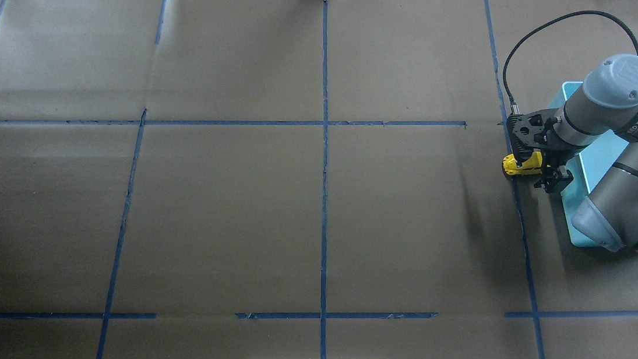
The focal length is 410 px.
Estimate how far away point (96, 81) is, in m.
0.930
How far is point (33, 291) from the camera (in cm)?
76.4
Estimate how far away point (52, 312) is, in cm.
75.1
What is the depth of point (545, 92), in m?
0.930
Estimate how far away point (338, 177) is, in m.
0.856
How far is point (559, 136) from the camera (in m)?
0.670
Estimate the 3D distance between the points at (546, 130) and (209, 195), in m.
0.640
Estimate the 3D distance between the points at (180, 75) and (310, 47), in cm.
30.7
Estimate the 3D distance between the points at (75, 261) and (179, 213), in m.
0.210
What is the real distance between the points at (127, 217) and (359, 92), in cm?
55.5
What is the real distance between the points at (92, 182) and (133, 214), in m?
0.120
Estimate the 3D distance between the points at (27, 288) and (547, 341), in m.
0.968
